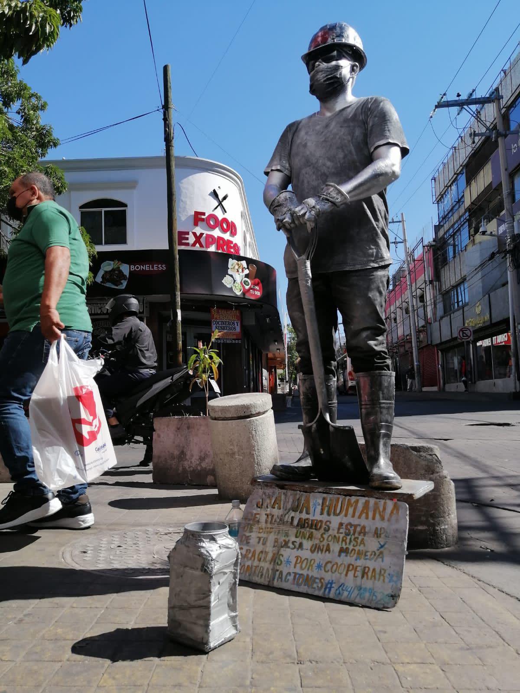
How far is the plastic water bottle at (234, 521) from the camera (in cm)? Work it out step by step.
Edge pixels: (238, 500), (230, 535)
Real span ~ 20.7 cm
Span in pixels = sqrt((238 - 230)**2 + (535 - 500)**2) = 36 px
Focal length ~ 550 px
Distance = focal length * real span / span in pixels = 550 * 20.7 / 36 = 316.2 cm
